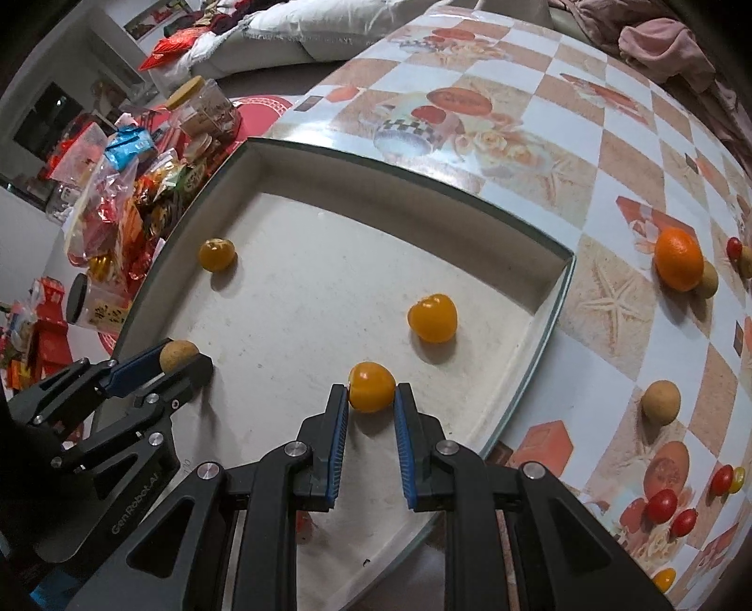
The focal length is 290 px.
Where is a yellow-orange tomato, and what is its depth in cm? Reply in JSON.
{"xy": [372, 387], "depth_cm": 11.1}
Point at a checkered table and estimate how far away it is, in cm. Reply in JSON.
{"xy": [541, 118], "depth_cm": 15.1}
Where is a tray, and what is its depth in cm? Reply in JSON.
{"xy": [376, 169], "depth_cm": 13.2}
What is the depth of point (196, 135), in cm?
47.0
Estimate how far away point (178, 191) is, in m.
0.39
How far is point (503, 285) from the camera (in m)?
0.13
